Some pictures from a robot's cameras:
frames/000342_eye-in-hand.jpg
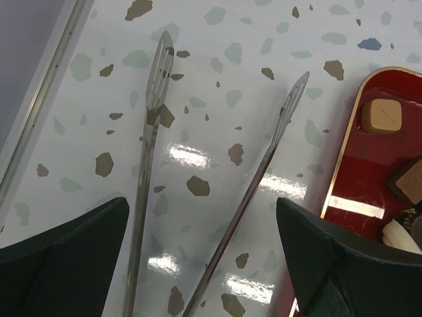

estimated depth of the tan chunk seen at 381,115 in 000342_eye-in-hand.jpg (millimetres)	194
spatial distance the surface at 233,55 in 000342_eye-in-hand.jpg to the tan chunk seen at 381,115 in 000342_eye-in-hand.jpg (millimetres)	126
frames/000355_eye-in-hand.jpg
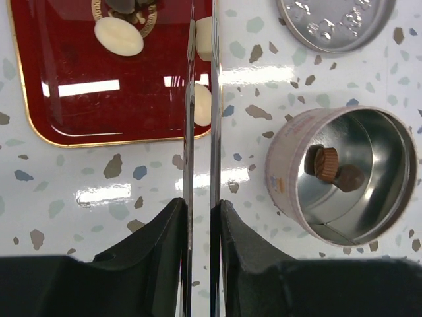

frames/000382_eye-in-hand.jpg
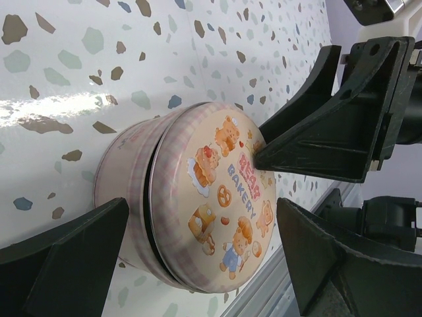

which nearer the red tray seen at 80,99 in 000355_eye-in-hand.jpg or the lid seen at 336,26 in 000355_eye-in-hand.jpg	red tray
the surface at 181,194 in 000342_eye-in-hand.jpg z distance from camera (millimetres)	198
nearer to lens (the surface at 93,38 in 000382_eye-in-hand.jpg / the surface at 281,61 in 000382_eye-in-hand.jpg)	surface at 93,38 in 000382_eye-in-hand.jpg
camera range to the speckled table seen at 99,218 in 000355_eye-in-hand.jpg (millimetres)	255
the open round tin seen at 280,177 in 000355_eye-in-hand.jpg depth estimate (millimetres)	250
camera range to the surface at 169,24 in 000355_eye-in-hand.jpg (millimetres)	239
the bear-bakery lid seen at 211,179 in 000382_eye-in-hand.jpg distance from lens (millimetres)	161
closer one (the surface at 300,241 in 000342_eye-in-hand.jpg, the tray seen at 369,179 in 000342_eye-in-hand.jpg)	surface at 300,241 in 000342_eye-in-hand.jpg
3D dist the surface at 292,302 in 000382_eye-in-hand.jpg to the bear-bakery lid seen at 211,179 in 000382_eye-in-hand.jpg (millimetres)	332
